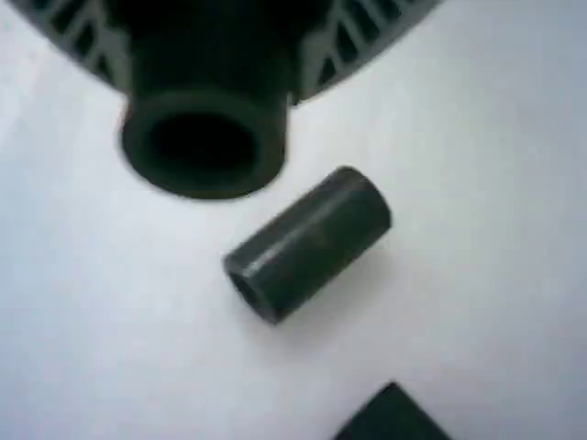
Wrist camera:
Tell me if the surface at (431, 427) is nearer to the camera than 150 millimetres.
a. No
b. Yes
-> a
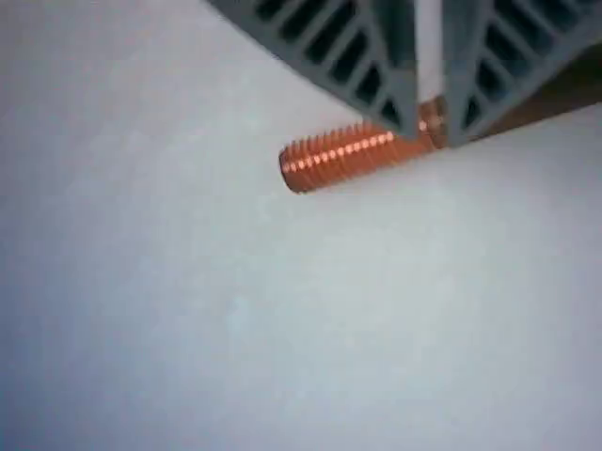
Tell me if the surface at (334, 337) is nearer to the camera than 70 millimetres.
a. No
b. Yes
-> a
